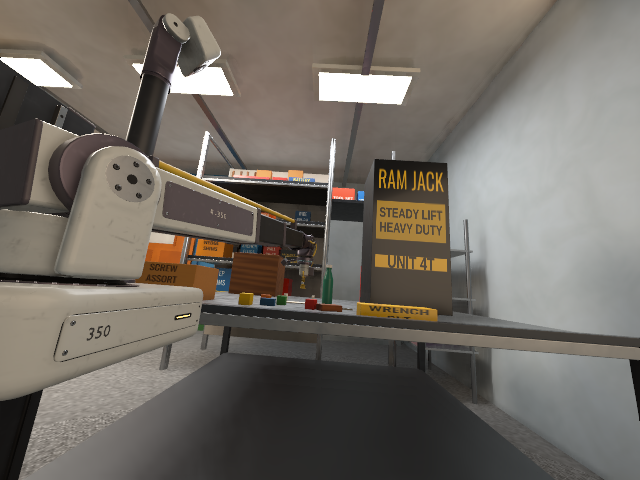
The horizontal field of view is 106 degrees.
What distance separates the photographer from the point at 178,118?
361.8 centimetres

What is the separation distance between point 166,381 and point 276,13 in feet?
11.418

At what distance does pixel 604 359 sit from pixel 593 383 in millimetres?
176

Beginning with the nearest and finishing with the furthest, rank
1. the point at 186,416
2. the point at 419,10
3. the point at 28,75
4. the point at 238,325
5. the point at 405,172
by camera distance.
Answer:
1. the point at 238,325
2. the point at 186,416
3. the point at 405,172
4. the point at 419,10
5. the point at 28,75

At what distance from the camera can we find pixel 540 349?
1.956ft

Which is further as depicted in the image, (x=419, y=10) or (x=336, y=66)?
(x=336, y=66)

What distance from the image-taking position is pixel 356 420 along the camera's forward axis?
3.768ft

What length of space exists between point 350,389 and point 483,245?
2.082 meters

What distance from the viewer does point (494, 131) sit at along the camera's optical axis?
2520 mm

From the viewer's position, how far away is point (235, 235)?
0.538 meters

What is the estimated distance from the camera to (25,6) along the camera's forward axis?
222.4cm

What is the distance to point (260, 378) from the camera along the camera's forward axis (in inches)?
61.98

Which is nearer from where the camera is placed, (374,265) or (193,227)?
(193,227)

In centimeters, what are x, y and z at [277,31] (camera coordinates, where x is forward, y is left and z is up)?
(227.6, 40.3, 197.8)

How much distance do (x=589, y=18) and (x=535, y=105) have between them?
54.0 cm

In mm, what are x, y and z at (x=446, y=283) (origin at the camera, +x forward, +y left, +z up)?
(1247, -658, -226)

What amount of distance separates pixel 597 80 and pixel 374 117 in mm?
2133

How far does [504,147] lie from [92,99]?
5203mm

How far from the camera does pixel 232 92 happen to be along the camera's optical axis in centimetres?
286.5

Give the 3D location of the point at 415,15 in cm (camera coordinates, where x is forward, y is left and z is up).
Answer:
(206.1, -82.1, 192.9)

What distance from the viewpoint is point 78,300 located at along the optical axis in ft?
0.744

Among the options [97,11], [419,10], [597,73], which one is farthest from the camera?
[97,11]

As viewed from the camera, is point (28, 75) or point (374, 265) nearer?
point (374, 265)
